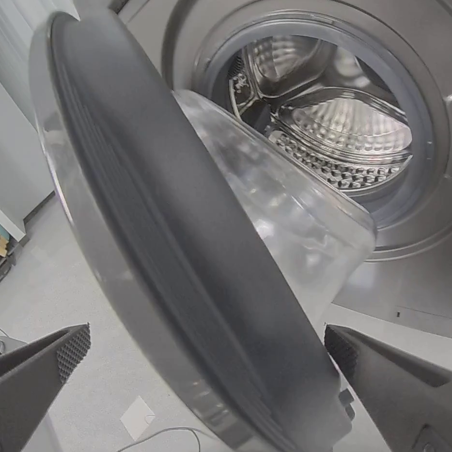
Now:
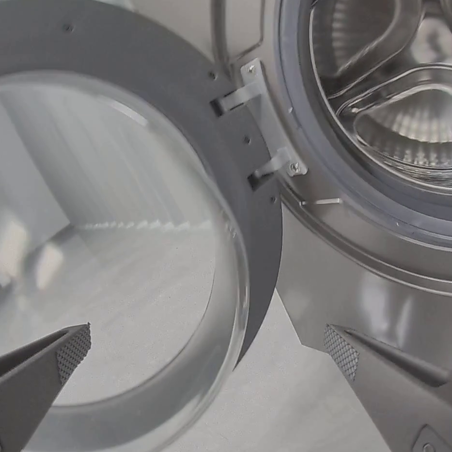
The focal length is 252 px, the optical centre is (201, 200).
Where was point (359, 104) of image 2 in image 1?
[292, 104]
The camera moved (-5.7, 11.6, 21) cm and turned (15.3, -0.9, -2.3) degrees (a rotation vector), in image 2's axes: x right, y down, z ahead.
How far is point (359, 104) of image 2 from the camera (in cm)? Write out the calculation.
In image 1: (292, 104)
Lens distortion: too large to triangulate
Depth ~ 41.8 cm
